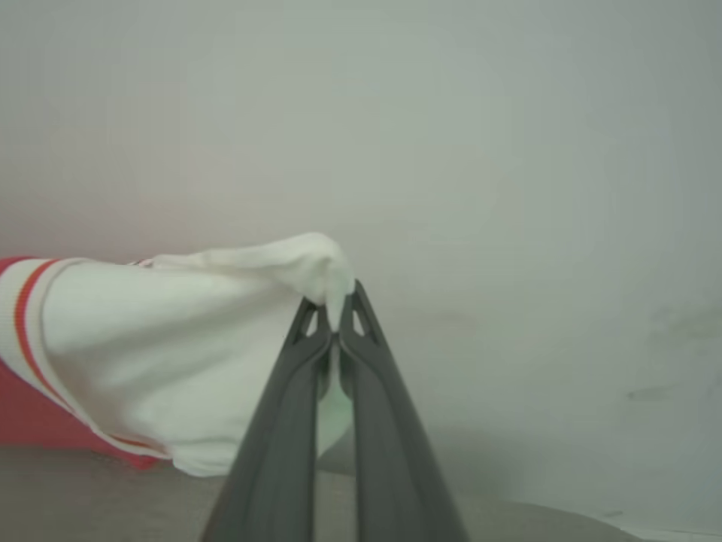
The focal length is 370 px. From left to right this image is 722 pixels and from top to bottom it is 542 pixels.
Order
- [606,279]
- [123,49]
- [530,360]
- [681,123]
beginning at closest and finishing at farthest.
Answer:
[123,49] < [681,123] < [606,279] < [530,360]

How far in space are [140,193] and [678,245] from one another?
38.7 cm

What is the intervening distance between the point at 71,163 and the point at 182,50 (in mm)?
114

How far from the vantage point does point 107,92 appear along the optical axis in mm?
204

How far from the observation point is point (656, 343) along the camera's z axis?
0.337 meters

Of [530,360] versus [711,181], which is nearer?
[711,181]

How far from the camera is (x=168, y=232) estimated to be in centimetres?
26.1

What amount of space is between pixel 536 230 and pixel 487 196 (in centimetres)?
4.7

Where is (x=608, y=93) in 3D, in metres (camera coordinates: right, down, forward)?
(0.141, -0.101, 0.215)

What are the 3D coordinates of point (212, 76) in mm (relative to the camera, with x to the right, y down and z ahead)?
(-86, -113, 203)

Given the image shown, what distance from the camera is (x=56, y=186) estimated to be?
0.779ft

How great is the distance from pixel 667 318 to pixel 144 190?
424 millimetres

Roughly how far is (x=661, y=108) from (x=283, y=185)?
0.762 feet

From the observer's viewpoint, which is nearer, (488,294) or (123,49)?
(123,49)

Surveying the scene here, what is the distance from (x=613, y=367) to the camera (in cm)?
35.5

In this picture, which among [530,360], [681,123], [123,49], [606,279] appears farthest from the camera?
[530,360]

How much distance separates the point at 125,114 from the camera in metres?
0.212

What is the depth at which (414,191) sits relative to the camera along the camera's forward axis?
248mm

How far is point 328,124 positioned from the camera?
22.2 centimetres

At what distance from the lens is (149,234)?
26.2 centimetres

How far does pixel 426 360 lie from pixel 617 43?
263 millimetres

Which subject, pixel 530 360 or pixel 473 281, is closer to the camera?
pixel 473 281

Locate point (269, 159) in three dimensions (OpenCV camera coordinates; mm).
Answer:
(-59, -72, 233)
